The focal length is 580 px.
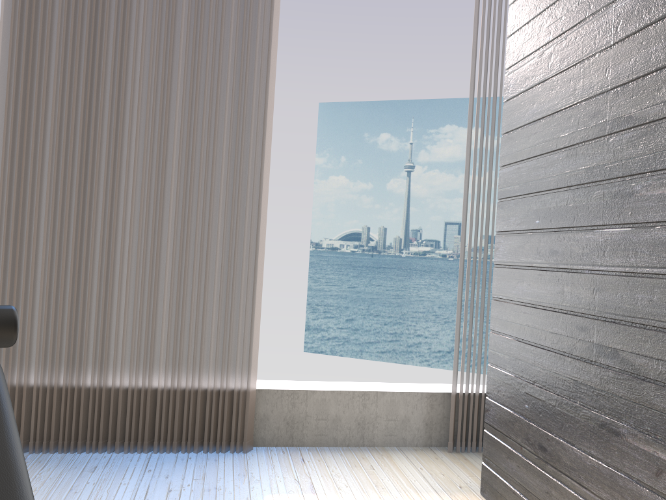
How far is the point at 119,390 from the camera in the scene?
7.96ft

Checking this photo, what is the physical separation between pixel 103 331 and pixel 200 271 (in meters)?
0.47

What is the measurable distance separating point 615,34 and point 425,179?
3066 cm

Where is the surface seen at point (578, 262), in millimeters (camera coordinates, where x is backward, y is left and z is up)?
(-1698, -723, -35)

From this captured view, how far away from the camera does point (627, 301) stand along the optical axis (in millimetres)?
1482

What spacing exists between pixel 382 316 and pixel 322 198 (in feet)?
25.3

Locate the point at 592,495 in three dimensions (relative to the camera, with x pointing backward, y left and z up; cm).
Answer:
(-157, -71, -67)

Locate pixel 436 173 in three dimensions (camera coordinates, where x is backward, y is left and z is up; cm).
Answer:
(-3157, -564, 418)

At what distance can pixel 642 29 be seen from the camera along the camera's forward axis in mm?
1495

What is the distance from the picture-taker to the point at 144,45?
2.44 metres

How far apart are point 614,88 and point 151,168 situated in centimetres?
177

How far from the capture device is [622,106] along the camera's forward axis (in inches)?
61.0

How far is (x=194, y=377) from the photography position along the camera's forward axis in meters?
2.48

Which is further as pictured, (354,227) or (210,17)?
(354,227)

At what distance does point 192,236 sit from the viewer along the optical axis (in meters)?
2.49

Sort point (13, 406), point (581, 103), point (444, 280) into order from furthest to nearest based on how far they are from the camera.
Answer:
1. point (444, 280)
2. point (13, 406)
3. point (581, 103)

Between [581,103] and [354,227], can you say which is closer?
[581,103]

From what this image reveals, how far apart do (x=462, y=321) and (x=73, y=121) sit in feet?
98.1

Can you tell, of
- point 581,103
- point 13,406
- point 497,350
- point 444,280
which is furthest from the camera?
point 444,280

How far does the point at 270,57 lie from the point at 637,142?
1.59m

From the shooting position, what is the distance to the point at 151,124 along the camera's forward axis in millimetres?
2466

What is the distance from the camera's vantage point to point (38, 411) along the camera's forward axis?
7.77 feet

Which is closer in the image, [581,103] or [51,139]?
[581,103]
